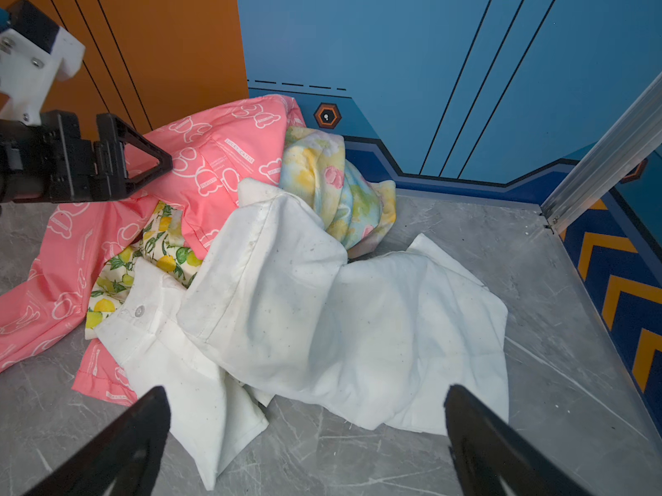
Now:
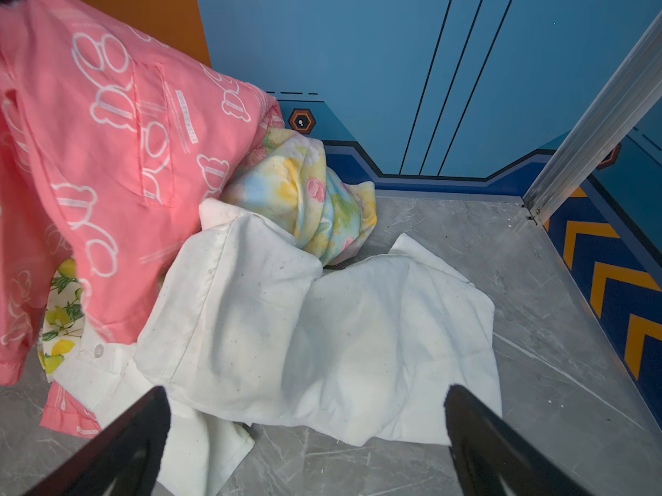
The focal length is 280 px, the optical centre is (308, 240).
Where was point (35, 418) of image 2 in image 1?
[67, 383]
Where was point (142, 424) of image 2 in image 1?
on the gripper
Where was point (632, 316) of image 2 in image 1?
[643, 331]
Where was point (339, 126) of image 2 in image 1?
[364, 122]
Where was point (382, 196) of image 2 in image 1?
[401, 195]
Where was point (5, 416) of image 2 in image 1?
[38, 379]
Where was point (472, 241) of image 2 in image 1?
[488, 246]
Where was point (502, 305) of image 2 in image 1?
[515, 310]
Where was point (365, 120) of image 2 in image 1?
[390, 118]
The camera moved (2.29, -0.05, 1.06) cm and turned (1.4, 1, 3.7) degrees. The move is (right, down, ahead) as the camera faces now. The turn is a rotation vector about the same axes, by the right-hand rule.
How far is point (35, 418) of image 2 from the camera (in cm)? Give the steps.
Match in image 1: (67, 383)
Lens distortion: small, but non-square pixels can throw off triangulation
Depth by eye ~ 30.8 cm
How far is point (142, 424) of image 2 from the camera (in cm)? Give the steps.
Match in image 1: it moves with the camera, so can't triangulate
Depth by eye ~ 8.0 cm
